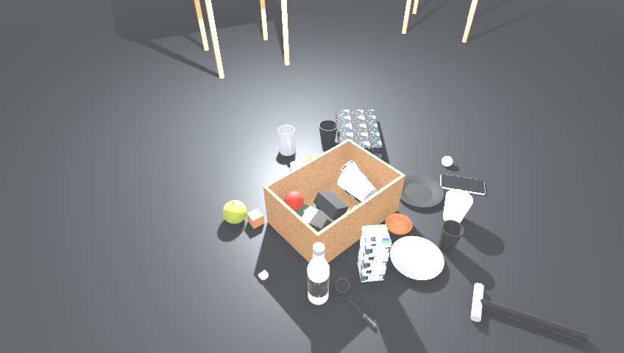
**Question:** what's the real distance the block near x=255, y=218 to the cup near x=458, y=201
A rough figure will do.
**Answer:** About 69 cm

**Question:** Measure the straight-line distance from the bottle near x=318, y=276 to the spot at pixel x=227, y=206. A rough figure will do.
**Answer:** About 44 cm

**Question:** how far between the spot at pixel x=327, y=272 and the plate near x=422, y=190
A rough figure will do.
**Answer:** About 59 cm

